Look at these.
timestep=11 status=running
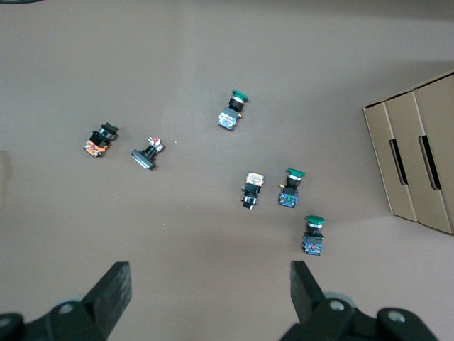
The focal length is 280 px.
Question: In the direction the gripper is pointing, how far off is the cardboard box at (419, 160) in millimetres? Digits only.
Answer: 287

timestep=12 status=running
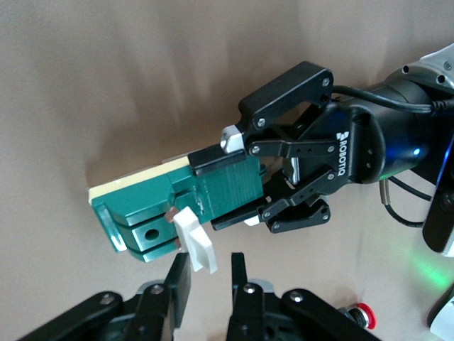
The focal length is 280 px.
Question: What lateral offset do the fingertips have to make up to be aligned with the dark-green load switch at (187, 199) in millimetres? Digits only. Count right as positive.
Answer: -17

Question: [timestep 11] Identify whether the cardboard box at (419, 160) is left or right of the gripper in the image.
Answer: right

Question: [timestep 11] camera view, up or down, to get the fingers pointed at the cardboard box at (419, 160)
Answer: up

